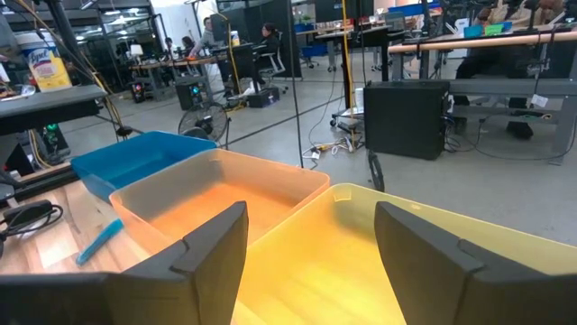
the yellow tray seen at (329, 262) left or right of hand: Right.
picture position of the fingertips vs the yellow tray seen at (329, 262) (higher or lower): Higher.
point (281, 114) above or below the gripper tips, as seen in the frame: Above.
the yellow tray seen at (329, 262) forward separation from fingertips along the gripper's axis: 16.5cm.
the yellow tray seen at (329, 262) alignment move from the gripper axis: Right 3.7cm, down 15.6cm.
